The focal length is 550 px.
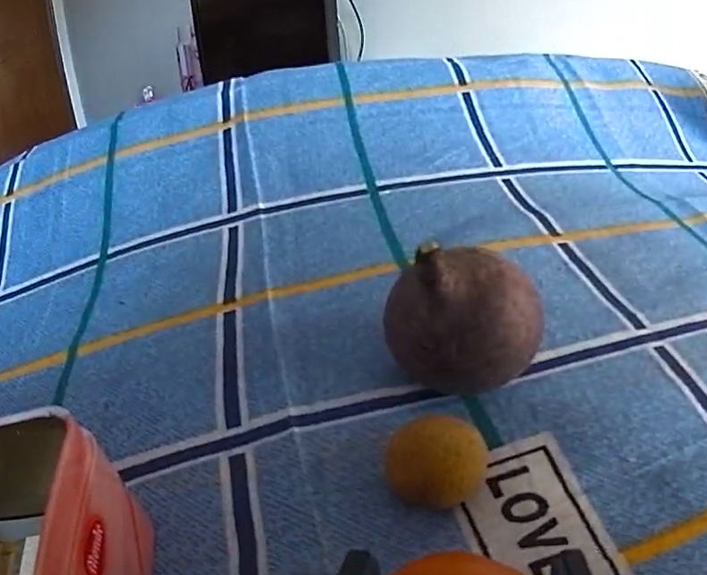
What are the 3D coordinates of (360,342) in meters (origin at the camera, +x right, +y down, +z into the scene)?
(0.003, 0.020, 0.202)

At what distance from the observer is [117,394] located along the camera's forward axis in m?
0.197

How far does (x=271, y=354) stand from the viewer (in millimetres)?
200

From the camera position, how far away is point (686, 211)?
27.1cm

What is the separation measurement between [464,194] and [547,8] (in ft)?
3.599

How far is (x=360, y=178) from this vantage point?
0.312 metres

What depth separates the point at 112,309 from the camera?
25.2 cm

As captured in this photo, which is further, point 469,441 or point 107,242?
point 107,242

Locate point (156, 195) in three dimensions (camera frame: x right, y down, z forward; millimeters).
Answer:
(-118, -59, 311)

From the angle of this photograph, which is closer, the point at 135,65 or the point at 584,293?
the point at 584,293

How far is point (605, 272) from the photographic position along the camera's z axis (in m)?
0.228

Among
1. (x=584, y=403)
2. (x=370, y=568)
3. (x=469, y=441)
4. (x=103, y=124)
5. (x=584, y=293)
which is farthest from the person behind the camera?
(x=103, y=124)

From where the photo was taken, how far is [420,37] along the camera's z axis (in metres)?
1.425

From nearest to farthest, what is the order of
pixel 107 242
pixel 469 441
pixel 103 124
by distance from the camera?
1. pixel 469 441
2. pixel 107 242
3. pixel 103 124

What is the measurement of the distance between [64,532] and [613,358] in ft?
0.590

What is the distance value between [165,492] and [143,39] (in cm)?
307.9

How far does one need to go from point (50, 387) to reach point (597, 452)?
21.4 centimetres

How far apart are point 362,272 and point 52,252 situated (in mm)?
194

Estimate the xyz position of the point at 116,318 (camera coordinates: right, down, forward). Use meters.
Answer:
(-0.113, 0.009, 0.244)

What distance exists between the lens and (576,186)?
11.95 inches

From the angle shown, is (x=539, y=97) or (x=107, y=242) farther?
(x=539, y=97)

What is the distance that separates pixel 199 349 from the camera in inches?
8.35

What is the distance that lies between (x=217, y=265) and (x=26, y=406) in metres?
0.113
